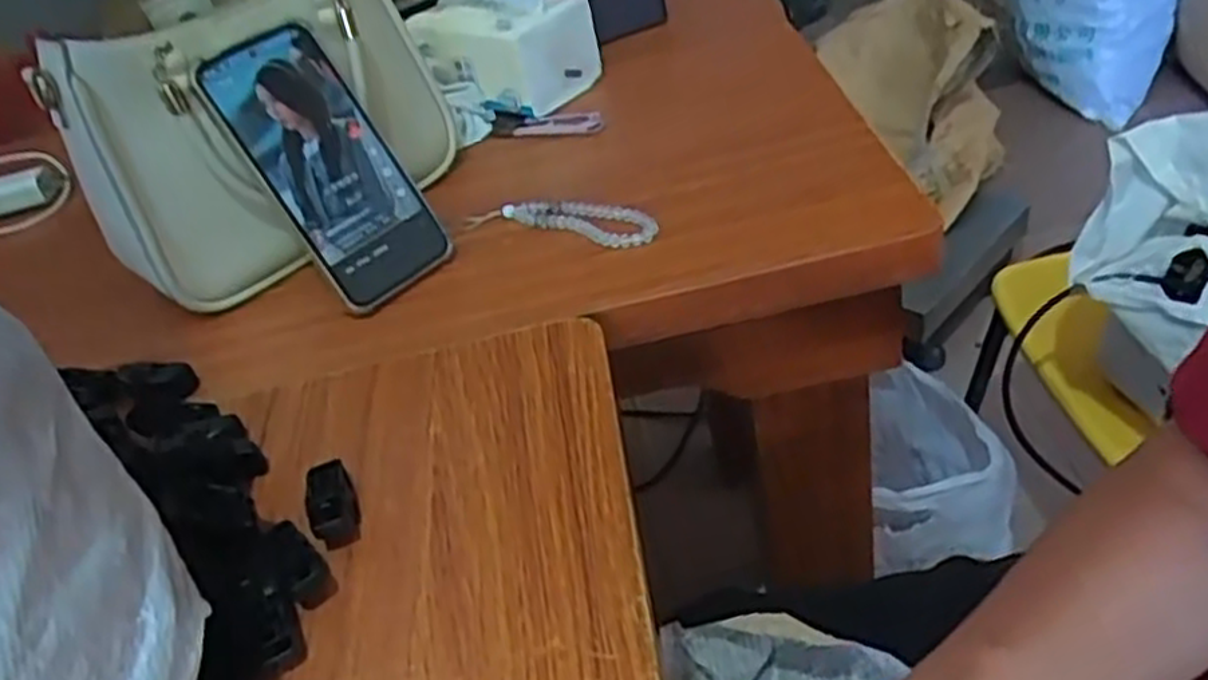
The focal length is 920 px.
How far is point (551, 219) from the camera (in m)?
0.588
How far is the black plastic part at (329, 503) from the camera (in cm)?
42.7
